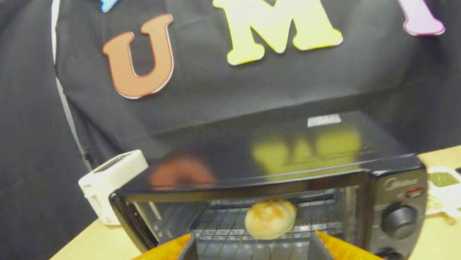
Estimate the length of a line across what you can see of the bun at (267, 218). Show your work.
Actual size ≈ 7.0 cm
Edges: (244, 218), (295, 218)
Apparent size = 295 − 244 = 51 px
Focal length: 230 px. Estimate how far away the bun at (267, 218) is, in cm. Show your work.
Distance = focal length × actual size ÷ apparent size = 230 × 7.0 ÷ 51 = 31.6 cm
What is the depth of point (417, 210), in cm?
15.8
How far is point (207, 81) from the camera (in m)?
0.70
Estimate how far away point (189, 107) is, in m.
0.73
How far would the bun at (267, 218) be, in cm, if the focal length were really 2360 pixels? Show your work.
Distance = focal length × actual size ÷ apparent size = 2360 × 7.0 ÷ 51 = 323.9 cm
